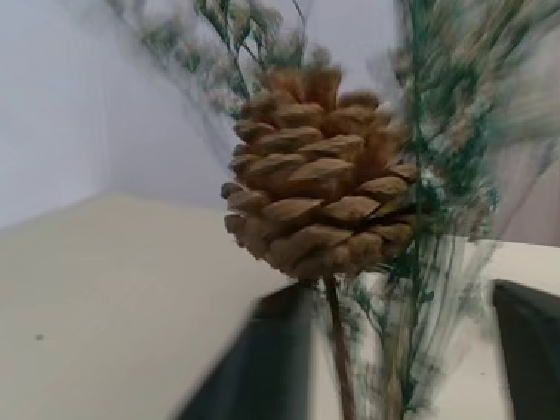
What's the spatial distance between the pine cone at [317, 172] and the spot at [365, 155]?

0.4 inches

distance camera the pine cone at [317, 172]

4.3 inches

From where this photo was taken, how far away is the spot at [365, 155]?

4.4 inches

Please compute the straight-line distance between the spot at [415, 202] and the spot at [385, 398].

1.6 inches

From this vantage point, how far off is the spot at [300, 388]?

3.1 inches

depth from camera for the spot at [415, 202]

4.4 inches

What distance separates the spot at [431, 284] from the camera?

4.6 inches

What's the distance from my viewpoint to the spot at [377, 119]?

4.6 inches

